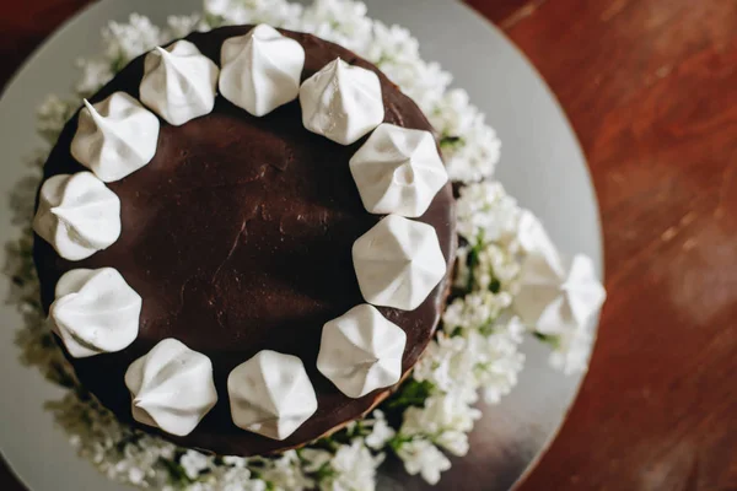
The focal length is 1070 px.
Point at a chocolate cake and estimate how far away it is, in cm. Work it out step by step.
Pixel: (241, 247)
Opposite edges: (204, 449), (281, 33)
Span in the image = √((281 − 204)² + (449 − 33)²) = 423 px
Real span ≈ 18.9 cm
Depth = focal length × real span / span in the image = 1070 × 18.9 / 423 = 47.8 cm
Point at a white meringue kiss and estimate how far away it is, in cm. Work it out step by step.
Pixel: (171, 387)
Opposite edges: (160, 341), (183, 435)
Span in the image = √((183 − 160)² + (435 − 341)²) = 97 px
Real span ≈ 4.1 cm
Depth = focal length × real span / span in the image = 1070 × 4.1 / 97 = 45.2 cm
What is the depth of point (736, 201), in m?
0.631
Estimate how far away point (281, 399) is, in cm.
44.9
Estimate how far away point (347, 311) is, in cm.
47.0
